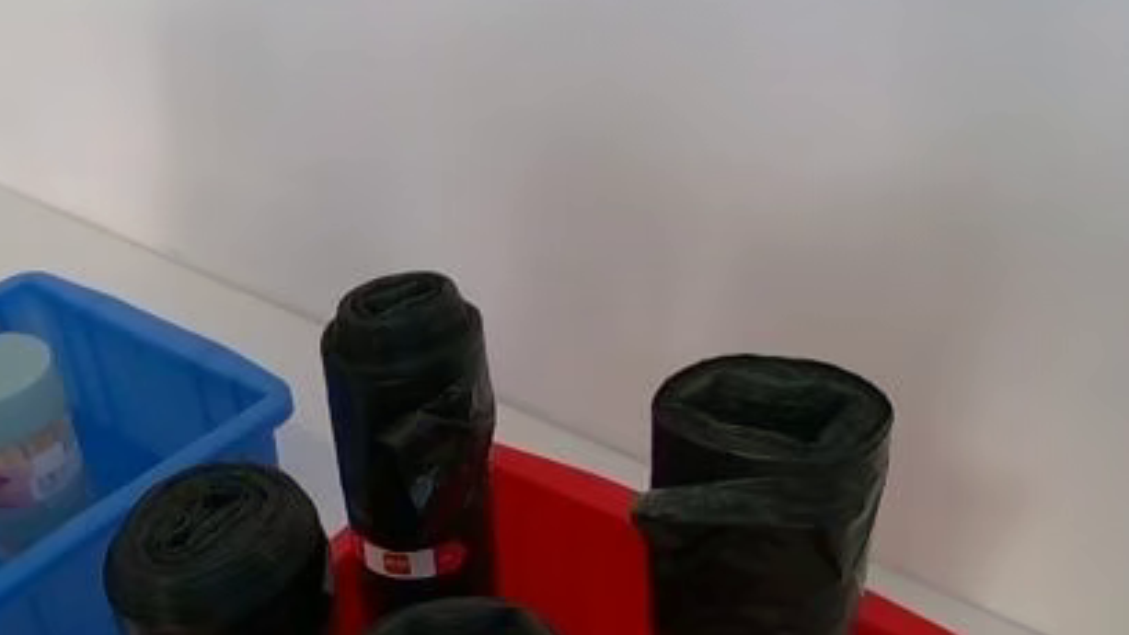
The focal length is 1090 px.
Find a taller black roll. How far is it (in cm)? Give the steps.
Location: (768, 448)
Edges: (651, 588), (850, 621)
Size in pixels = √((850 − 651)² + (621 − 588)²) = 202 px
Actual size ≈ 4.3 cm
Depth = focal length × actual size ÷ size in pixels = 1090 × 4.3 ÷ 202 = 23.2 cm
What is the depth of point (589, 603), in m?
0.365
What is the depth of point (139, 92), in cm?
57.5
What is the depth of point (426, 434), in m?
0.266
